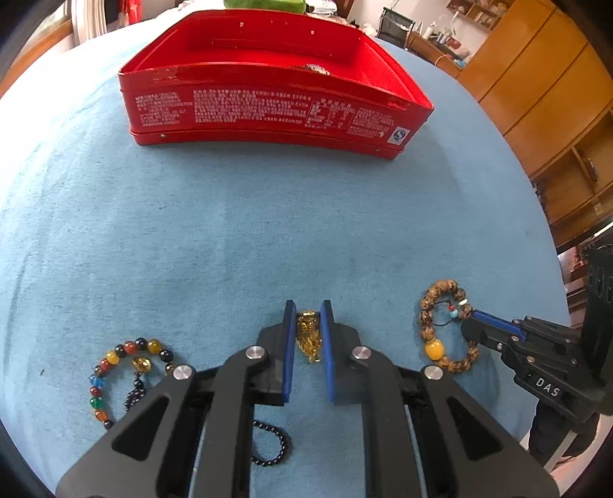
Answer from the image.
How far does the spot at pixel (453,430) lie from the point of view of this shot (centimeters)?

around 4.1 centimeters

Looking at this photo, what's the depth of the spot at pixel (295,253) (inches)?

around 5.4 inches

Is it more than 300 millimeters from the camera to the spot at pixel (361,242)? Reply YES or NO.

NO

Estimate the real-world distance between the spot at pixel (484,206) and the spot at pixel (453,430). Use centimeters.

around 28.0 centimeters

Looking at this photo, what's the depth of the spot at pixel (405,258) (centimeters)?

around 16.1 centimeters

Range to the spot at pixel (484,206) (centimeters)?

around 22.9 centimeters

